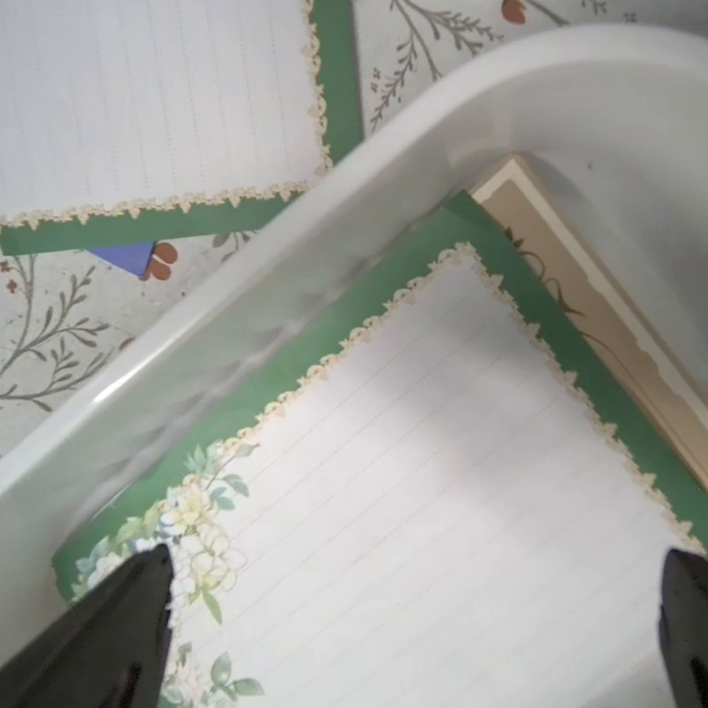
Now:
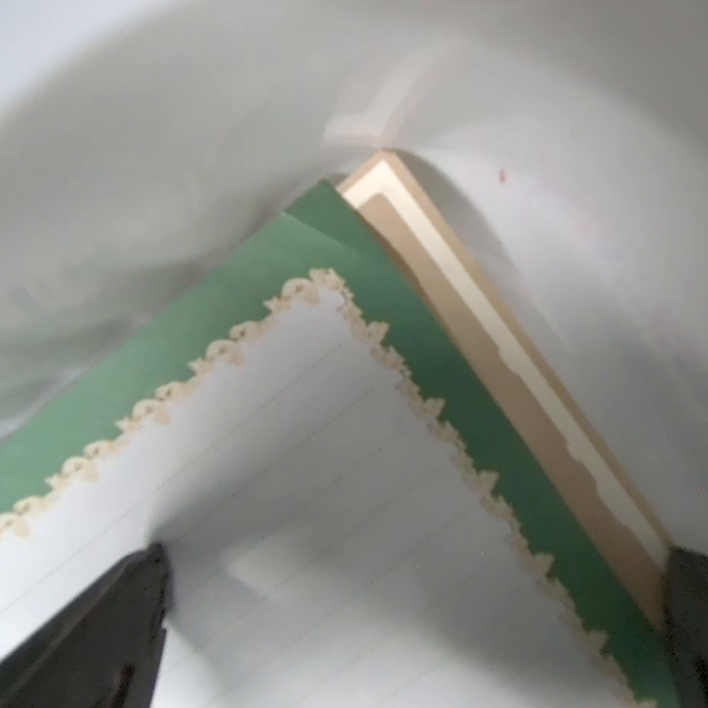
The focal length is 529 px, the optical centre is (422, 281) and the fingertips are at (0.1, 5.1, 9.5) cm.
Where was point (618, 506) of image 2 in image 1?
[672, 381]
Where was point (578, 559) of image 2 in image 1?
[633, 425]
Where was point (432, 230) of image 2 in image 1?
[544, 202]
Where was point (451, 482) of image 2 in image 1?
[547, 379]
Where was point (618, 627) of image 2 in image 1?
[662, 469]
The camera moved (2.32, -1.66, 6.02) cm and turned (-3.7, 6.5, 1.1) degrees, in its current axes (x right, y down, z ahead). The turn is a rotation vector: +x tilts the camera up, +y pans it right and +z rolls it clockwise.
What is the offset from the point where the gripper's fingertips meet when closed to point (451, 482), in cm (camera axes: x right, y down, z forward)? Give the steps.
In image 1: (547, 379)
Lens distortion: small
With the camera's turn undone = (547, 379) rotated by (3.7, -6.5, -1.1) degrees = (486, 341)
Disparity in y = 341 − 482 = -141 px
Pixels from centre = 341 − 281 = 60 px
Depth = (focal length × move down − pixels from centre × move ahead) ÷ disparity = (529 × (-1.66) − 60 × 6.02) ÷ (-141) = (-878.14 − 361.2) ÷ (-141) = -1239.34 ÷ (-141) = 8.8 cm
Right of the camera ≈ 0.5 cm
Down from the camera ≈ 3.1 cm
Offset = (right, down, depth) − fingertips = (0.5, 3.1, 8.8) − (0.1, 5.1, 9.5) = (0.4, -2.0, -0.7) cm
Between the fingers? no
